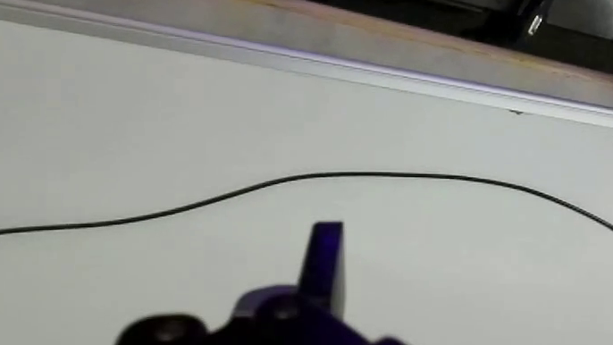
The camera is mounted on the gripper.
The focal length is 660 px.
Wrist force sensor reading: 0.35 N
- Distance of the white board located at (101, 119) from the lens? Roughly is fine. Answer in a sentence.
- From the viewpoint of this photo, the white board located at (101, 119) is 567 mm away.
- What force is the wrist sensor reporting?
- The wrist sensor is reporting a force of 0.35 N.
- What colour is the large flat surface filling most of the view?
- The large flat surface is a pale greyish white.
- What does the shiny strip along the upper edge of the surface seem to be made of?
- Metal or smooth plastic
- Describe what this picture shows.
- A thin dark cable runs in a gentle curve across a pale flat surface, with part of a dark gripper at the bottom and a light-coloured edge strip along the top.
